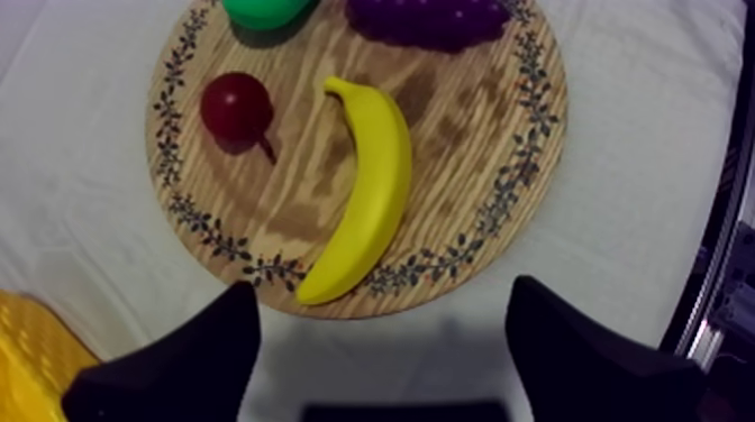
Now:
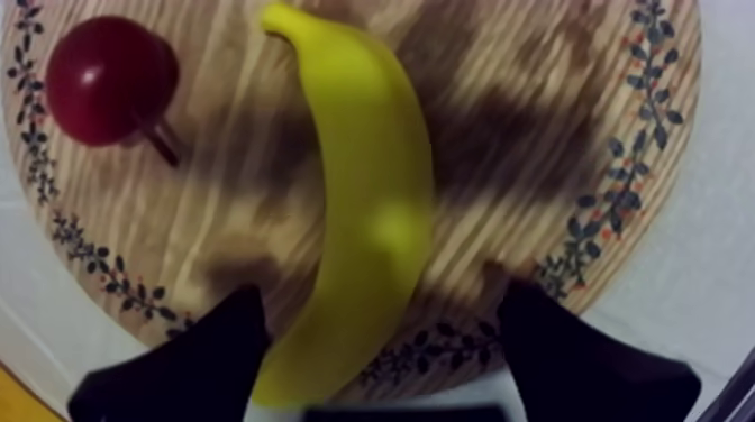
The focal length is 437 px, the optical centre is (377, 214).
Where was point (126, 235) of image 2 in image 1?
[226, 206]
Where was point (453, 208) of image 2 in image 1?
[426, 183]
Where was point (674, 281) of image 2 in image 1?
[583, 225]
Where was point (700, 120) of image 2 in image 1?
[572, 121]
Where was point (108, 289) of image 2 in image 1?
[204, 241]
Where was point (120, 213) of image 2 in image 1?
[224, 193]
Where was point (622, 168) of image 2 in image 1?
[524, 150]
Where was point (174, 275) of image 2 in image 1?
[255, 230]
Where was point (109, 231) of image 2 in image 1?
[214, 204]
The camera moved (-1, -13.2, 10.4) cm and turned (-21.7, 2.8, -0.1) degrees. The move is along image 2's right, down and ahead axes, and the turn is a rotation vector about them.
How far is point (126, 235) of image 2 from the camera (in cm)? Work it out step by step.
Same point in image 1: (226, 206)
Lens distortion: too large to triangulate
Depth by eye ≈ 18.1 cm
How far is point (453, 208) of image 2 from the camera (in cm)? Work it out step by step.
Same point in image 1: (426, 183)
Lens distortion: small
With the camera's turn undone = (426, 183) rotated by (21.7, -2.8, 0.1) degrees = (409, 4)
Disparity in y = 4 - 208 = -204 px
Pixels from centre = 4 - 214 = -210 px
Depth = (focal length * move down - pixels from centre * move ahead) / disparity = (437 * (-13.2) - (-210) * 10.4) / (-204) = (-5768.4 - (-2184)) / (-204) = -3584.4 / (-204) = 17.6 cm
